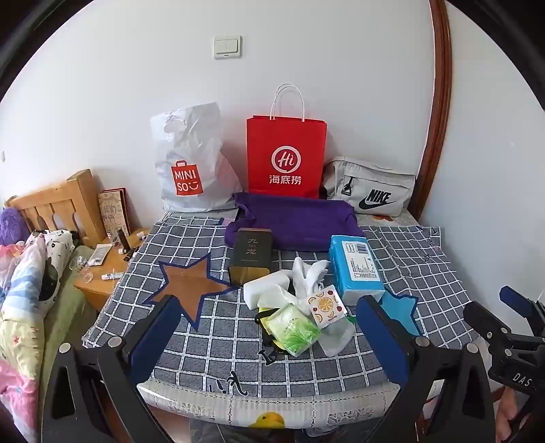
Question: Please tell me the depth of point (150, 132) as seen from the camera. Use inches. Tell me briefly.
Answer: Depth: 23.8 inches.

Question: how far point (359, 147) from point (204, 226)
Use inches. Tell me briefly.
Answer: Close to 23.5 inches.

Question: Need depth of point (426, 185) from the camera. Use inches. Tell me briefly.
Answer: About 27.2 inches.

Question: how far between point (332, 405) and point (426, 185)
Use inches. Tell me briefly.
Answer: Somewhere around 34.5 inches.

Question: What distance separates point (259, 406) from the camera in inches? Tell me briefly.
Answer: The depth is 9.2 inches.

